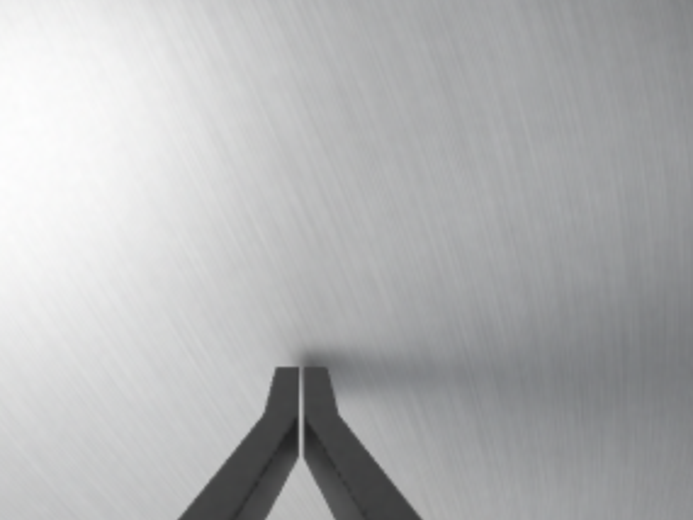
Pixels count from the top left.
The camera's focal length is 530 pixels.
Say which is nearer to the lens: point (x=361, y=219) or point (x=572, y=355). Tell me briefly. Closer: point (x=361, y=219)
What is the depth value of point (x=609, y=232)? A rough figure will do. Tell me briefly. 13cm from the camera.
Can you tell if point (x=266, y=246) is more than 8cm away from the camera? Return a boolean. true
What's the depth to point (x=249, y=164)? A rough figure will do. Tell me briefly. Looks like 11cm.
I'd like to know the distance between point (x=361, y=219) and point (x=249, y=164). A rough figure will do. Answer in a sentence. I get 3cm.
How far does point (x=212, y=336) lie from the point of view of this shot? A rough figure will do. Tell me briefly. Looks like 13cm.
